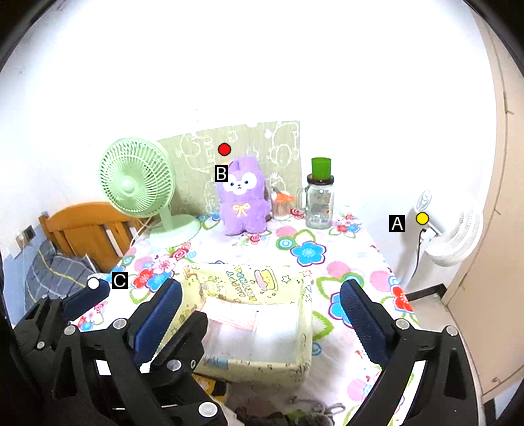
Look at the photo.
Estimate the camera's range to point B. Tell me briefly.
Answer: The camera is separated from point B by 56.5 centimetres.
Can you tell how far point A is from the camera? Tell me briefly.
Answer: Point A is at a depth of 49.7 centimetres.
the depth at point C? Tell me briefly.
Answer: The estimated depth of point C from the camera is 12.3 centimetres.
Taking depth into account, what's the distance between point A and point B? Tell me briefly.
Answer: The estimated distance from point B to point A is 66.5 centimetres.
